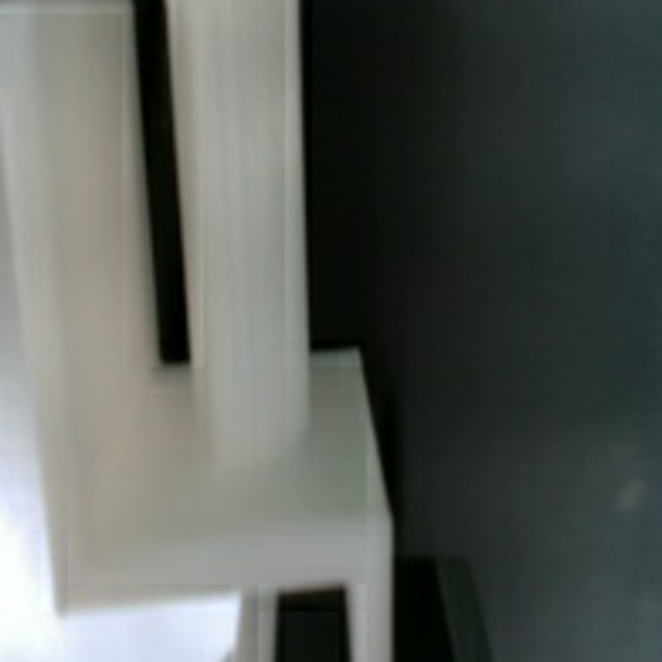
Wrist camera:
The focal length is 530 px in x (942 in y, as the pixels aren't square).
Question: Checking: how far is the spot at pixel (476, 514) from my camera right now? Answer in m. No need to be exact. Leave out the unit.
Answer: 0.09

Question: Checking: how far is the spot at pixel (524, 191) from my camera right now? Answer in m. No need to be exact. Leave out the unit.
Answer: 0.08

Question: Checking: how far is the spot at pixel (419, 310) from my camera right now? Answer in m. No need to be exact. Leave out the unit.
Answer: 0.09

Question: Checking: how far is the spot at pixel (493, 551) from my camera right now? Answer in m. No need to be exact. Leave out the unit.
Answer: 0.09

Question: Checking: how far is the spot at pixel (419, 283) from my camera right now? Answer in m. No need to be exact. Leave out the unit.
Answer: 0.09

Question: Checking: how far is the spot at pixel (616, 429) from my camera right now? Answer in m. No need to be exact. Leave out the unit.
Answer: 0.09

